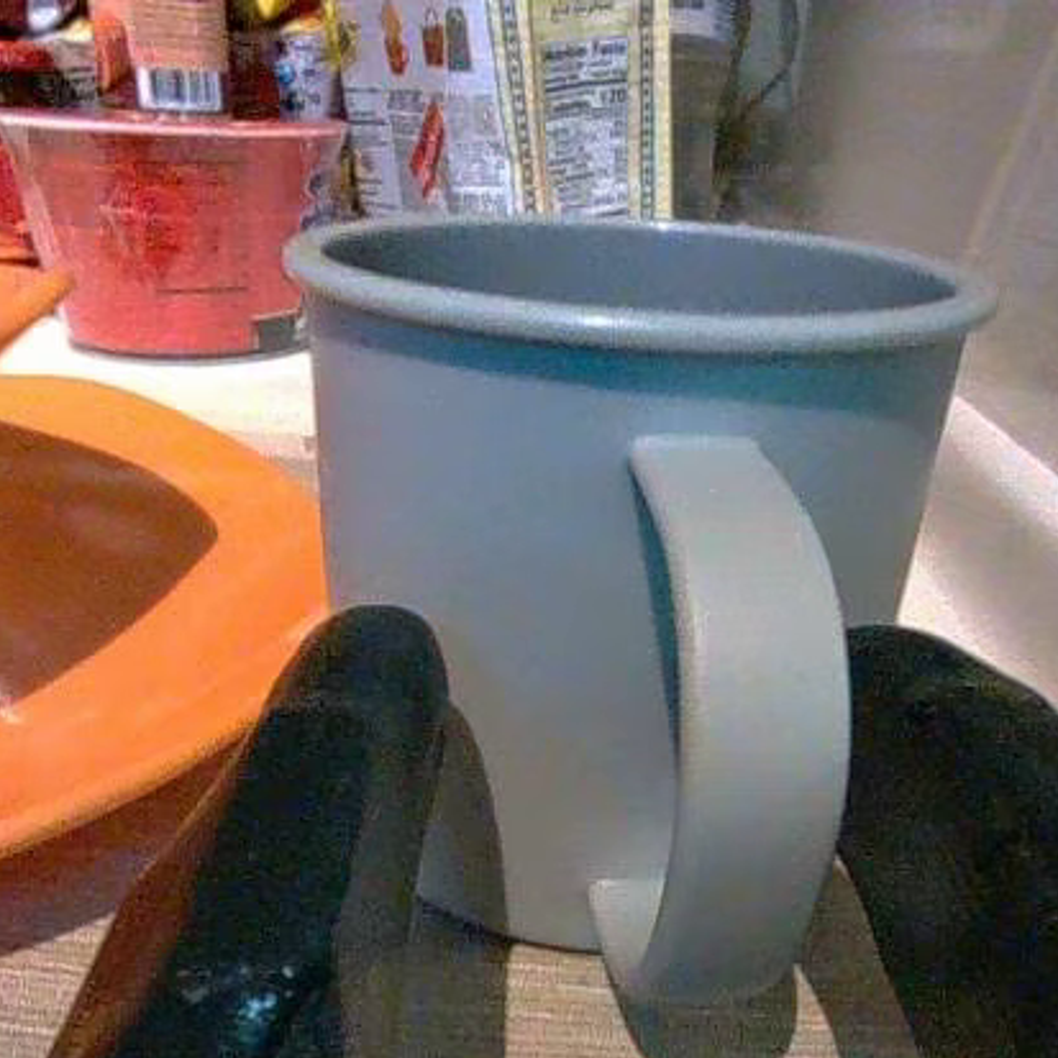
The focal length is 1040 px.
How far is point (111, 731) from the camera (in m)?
0.145
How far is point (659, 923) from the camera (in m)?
0.086
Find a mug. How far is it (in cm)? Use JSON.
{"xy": [628, 449], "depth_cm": 9.6}
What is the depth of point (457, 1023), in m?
0.120
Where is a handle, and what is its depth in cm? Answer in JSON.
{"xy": [708, 933], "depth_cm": 8.1}
